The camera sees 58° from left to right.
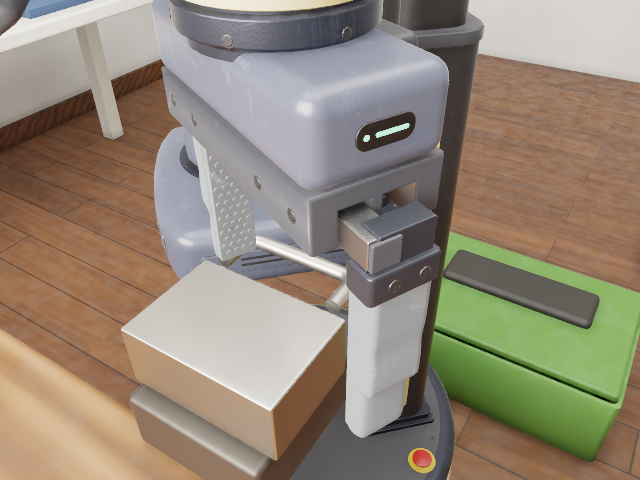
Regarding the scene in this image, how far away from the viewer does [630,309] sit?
1351mm

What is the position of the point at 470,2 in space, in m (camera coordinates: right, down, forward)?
(0.846, -1.335, 3.228)

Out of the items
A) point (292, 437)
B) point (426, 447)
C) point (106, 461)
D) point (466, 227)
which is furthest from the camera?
point (466, 227)

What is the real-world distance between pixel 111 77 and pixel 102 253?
1.321 metres

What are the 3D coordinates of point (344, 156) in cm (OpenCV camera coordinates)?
(0.6, -2.1, 14.5)

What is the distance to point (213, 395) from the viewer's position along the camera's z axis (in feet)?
1.223

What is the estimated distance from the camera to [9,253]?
1.904 metres

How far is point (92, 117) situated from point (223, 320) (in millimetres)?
2615

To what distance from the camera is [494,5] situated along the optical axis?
10.393 feet

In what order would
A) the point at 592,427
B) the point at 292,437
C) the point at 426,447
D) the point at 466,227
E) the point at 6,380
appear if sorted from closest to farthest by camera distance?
1. the point at 292,437
2. the point at 6,380
3. the point at 426,447
4. the point at 592,427
5. the point at 466,227

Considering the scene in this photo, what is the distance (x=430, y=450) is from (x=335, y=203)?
97.3 cm

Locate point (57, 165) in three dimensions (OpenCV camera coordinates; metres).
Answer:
(-1.082, -0.307, 2.367)

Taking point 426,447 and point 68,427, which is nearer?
point 68,427

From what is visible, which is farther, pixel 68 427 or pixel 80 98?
pixel 80 98

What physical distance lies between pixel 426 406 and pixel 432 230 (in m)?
0.984

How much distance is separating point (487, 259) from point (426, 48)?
0.932m

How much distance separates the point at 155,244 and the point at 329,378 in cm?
162.6

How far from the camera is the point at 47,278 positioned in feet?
5.909

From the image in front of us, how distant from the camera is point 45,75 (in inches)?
100.41

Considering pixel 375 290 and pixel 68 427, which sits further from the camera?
pixel 68 427

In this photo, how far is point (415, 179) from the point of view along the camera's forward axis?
165mm

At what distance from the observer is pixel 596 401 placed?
46.24 inches

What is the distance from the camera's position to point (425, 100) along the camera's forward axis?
150mm
